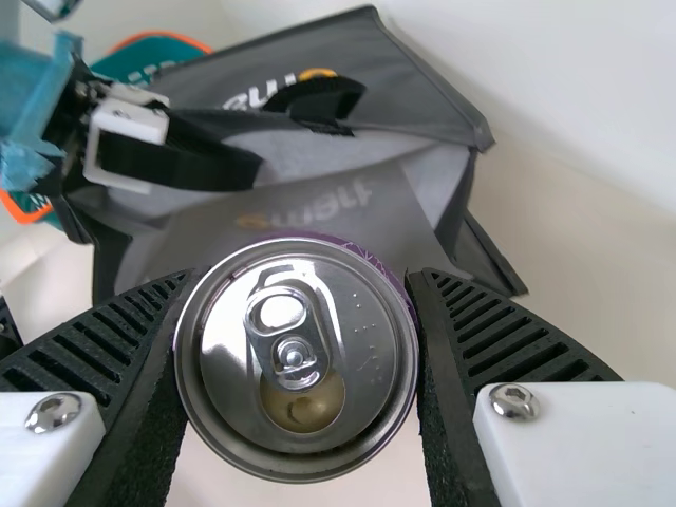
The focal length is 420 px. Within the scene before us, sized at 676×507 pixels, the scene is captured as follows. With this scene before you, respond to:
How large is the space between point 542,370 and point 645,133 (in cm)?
41.1

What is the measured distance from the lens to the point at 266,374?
0.09 meters

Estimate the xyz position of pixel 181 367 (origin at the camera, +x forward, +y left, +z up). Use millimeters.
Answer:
(91, 35, -25)

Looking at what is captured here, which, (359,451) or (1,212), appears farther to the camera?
(1,212)

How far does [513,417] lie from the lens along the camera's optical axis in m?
0.06

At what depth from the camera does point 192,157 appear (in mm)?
233

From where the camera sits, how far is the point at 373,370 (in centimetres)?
9.3

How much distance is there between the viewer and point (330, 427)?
0.09 metres

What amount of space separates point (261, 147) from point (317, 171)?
0.129 ft

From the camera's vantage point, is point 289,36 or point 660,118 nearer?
point 660,118

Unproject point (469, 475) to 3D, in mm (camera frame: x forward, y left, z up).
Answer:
(59, -19, -32)

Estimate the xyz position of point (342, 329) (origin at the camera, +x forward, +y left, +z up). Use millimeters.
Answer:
(93, -1, -17)

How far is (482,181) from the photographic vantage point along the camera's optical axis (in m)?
0.48

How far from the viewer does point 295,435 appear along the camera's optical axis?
92mm

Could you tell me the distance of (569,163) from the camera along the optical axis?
0.47m

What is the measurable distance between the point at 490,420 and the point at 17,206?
66.9 centimetres

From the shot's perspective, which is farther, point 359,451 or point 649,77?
point 649,77

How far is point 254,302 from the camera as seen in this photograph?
0.09 m

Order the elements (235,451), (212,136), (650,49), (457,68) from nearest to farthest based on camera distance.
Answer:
(235,451), (212,136), (650,49), (457,68)

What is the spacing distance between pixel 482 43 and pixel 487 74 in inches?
1.39

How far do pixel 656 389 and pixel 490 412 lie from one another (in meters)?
0.03

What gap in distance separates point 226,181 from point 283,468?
0.20 m

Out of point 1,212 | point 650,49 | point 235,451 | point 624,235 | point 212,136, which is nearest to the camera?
point 235,451
